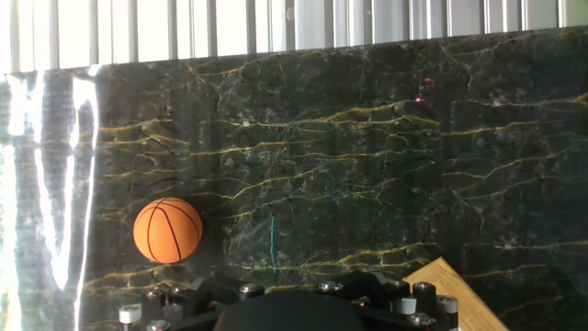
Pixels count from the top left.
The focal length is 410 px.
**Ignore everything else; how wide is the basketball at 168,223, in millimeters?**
Roughly 59 mm

